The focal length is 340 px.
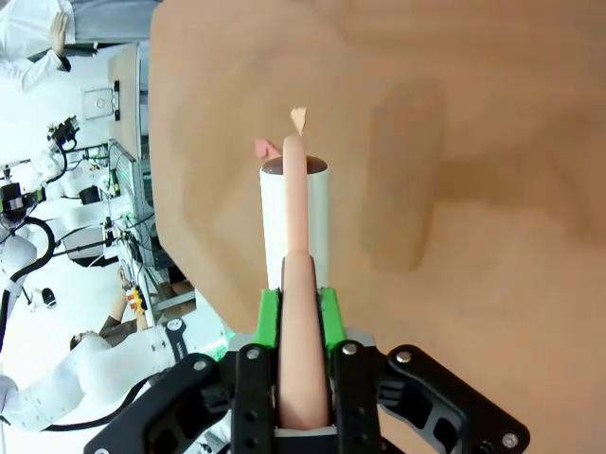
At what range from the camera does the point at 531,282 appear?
171 millimetres

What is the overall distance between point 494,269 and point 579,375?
0.297 ft

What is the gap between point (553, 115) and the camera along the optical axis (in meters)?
0.143

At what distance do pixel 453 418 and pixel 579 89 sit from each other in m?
0.169

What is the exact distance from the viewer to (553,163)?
14.9cm

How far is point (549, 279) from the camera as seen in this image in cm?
16.1

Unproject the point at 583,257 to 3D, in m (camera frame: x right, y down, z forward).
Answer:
(0.152, 0.013, 0.142)

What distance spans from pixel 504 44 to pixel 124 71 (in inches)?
82.73

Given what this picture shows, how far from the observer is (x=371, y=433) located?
82 millimetres

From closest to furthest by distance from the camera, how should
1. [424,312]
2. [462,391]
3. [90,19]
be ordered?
[462,391] < [424,312] < [90,19]

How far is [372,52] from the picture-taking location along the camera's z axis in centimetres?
23.6

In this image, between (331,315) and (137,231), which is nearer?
(331,315)

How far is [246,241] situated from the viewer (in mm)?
454

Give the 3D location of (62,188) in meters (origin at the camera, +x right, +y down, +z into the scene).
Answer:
(-1.753, -0.327, 2.070)

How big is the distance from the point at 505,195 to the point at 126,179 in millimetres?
1903

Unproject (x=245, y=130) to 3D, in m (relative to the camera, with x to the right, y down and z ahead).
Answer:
(-0.071, -0.125, 0.405)

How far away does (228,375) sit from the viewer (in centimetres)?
11.1

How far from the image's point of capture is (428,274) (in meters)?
0.234

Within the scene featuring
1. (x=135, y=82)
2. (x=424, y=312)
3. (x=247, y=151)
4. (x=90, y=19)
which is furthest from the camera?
(x=135, y=82)

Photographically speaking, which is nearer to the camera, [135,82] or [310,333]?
[310,333]

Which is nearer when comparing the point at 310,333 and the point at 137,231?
the point at 310,333

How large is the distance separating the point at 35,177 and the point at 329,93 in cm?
190.2

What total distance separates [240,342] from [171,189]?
0.643m
